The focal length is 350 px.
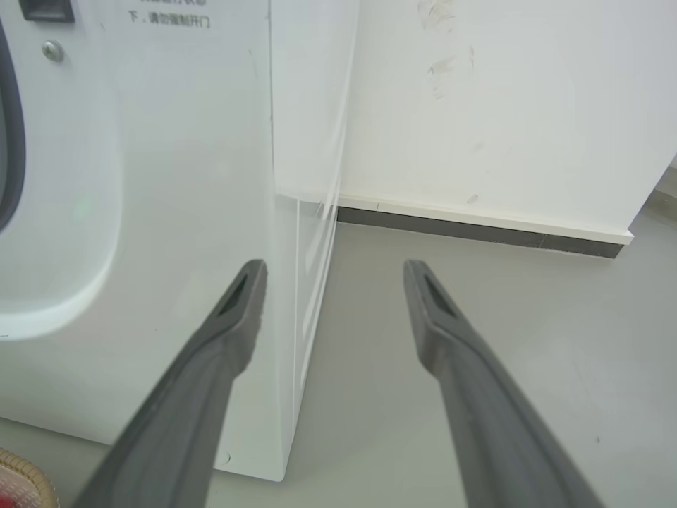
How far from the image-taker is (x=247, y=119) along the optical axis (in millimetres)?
135

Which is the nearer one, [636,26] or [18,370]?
[18,370]

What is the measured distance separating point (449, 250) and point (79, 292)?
735mm

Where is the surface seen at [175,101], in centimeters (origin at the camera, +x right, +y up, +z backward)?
(-6.4, 6.0, -13.3)

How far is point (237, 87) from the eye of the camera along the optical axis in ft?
0.417

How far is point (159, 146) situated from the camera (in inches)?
5.74

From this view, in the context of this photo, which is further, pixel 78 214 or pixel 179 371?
pixel 78 214

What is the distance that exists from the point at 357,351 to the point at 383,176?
0.407m

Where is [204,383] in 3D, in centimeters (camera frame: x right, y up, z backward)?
(-2.8, -2.7, -7.0)

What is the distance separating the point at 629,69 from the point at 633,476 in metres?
0.657

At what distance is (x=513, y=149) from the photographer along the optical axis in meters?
0.712

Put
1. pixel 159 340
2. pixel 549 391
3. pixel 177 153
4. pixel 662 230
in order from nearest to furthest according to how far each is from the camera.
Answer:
pixel 177 153, pixel 159 340, pixel 549 391, pixel 662 230

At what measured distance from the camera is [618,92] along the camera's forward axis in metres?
0.628

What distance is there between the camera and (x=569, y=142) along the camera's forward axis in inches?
27.17

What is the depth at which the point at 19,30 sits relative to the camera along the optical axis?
140mm

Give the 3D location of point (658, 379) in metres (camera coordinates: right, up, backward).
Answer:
(0.548, -0.215, -0.586)

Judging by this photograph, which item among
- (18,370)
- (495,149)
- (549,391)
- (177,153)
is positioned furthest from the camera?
(495,149)

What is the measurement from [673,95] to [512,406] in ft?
2.830

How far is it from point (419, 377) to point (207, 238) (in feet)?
1.556

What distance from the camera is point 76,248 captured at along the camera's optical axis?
220 millimetres

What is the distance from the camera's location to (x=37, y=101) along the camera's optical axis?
0.528 ft

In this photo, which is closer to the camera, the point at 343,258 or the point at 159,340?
the point at 159,340

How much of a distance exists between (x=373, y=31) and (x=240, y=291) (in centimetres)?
68.2
